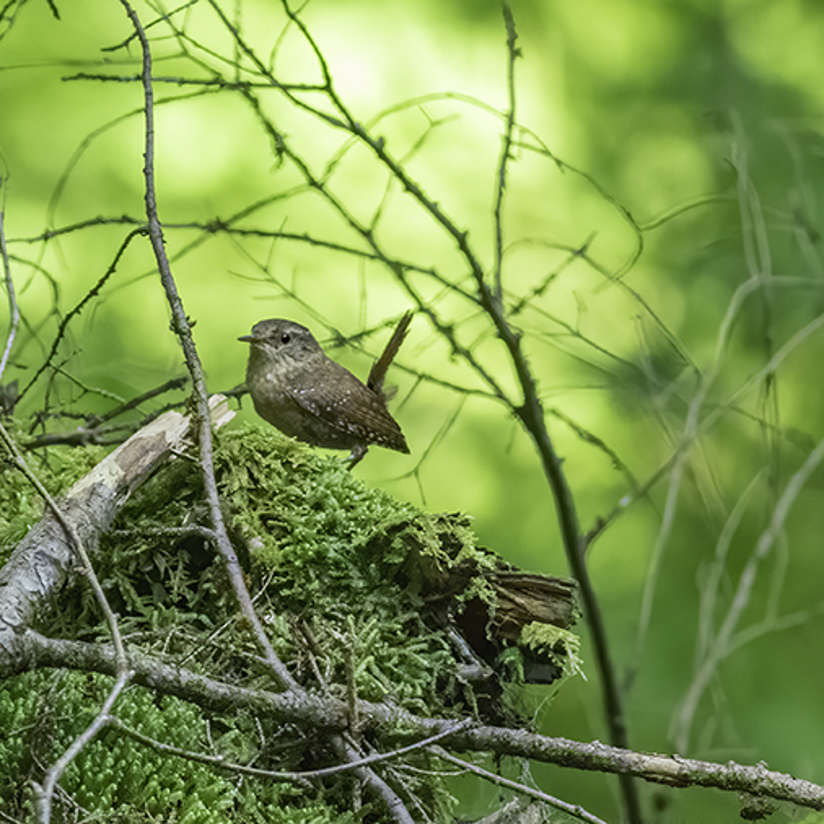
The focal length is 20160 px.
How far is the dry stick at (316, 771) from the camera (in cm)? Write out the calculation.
Edge pixels: (107, 724), (465, 729)
Real size ≈ 9.8 cm
Apparent size = √((465 - 107)² + (729 - 724)²) = 358 px
Distance = focal length × real size / apparent size = 20160 × 9.8 / 358 = 551.9 cm
